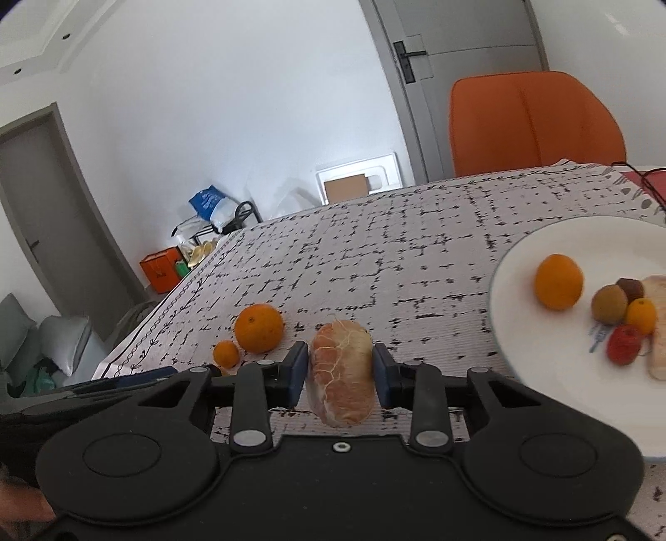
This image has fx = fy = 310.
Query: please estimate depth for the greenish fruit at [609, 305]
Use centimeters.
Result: 14.1 cm
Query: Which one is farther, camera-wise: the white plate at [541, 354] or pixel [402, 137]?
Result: pixel [402, 137]
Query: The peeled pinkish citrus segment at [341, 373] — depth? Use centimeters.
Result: 12.0 cm
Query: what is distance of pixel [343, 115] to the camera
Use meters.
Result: 1.498 m
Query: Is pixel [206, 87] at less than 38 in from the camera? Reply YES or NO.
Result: NO
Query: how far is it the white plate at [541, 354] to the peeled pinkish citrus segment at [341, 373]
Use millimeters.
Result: 122 mm
